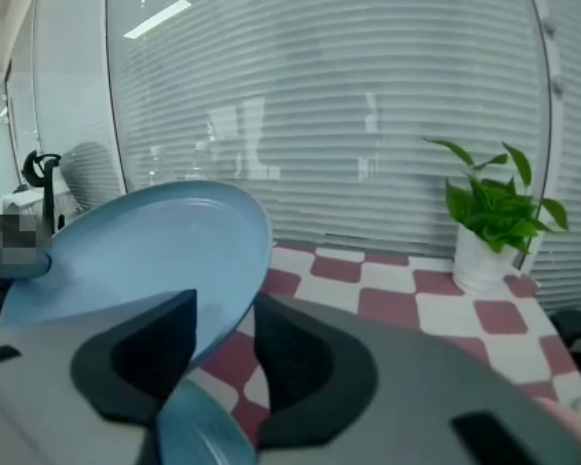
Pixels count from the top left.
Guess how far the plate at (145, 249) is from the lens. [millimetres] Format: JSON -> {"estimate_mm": 161}
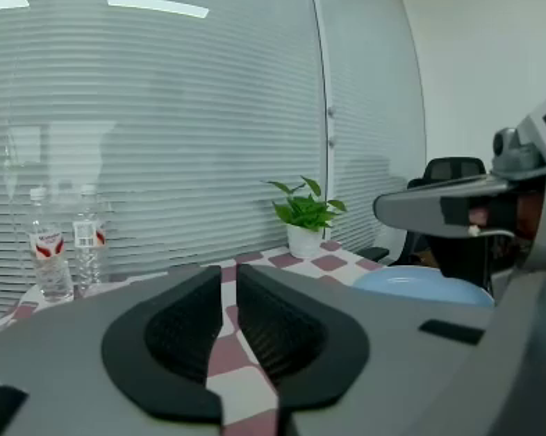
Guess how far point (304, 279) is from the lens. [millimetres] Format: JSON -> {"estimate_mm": 102}
